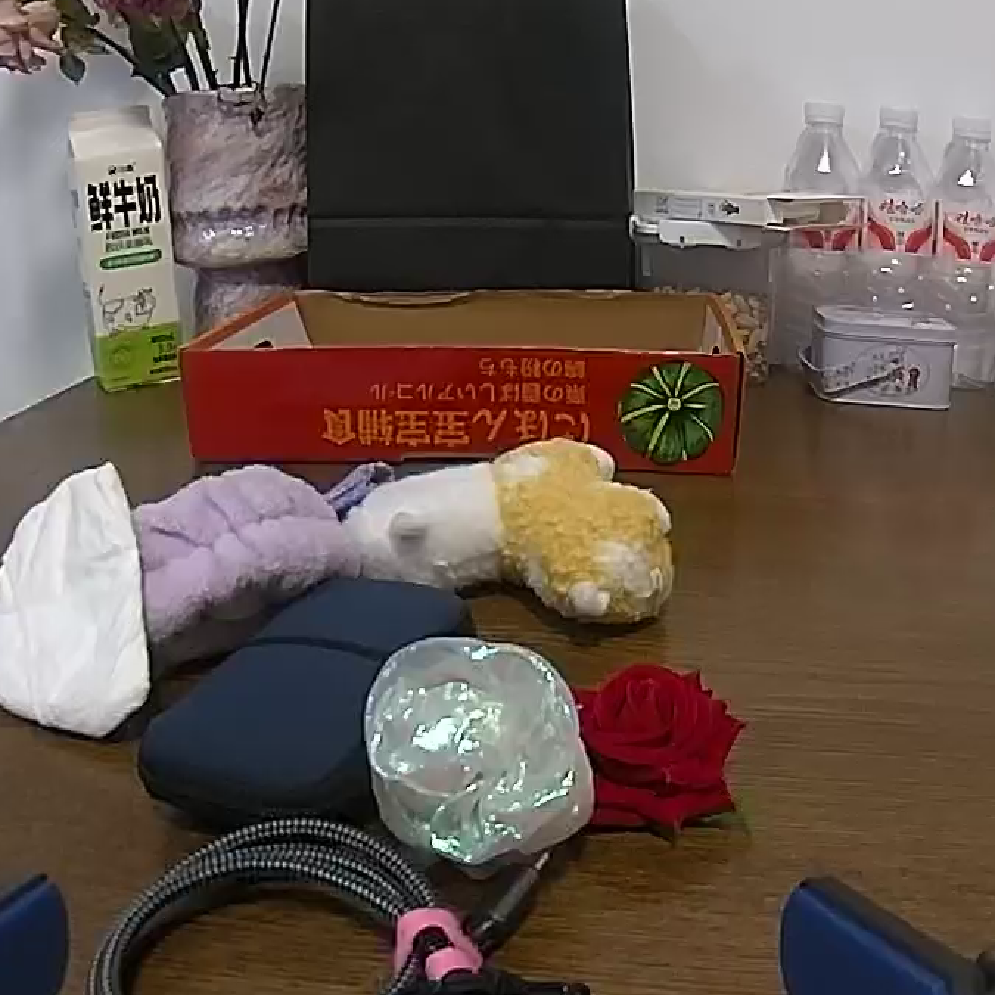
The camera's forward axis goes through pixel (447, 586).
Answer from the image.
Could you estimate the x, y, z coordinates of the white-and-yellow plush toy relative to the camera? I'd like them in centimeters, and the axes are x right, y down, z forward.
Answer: [4.4, -4.2, 42.1]
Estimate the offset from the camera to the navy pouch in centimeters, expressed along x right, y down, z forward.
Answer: [-4.7, 3.2, 31.5]
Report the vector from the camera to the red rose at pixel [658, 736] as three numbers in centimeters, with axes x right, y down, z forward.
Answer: [6.5, 3.1, 30.5]
